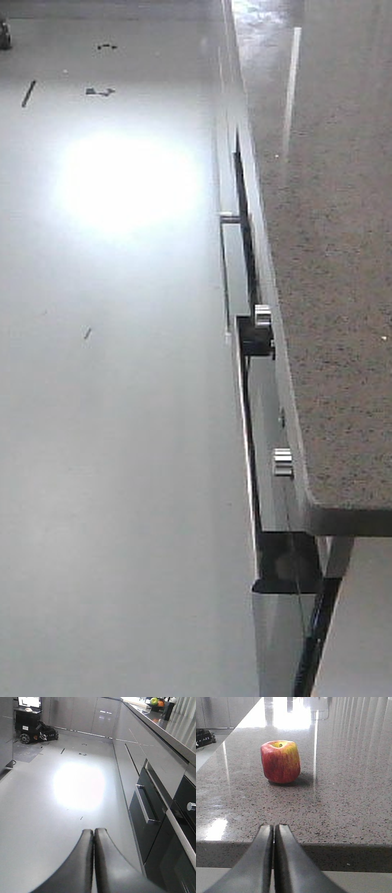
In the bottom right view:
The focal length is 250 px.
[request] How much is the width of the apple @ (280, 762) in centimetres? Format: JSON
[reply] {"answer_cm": 6.1}
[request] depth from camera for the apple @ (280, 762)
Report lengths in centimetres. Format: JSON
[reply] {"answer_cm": 38.8}
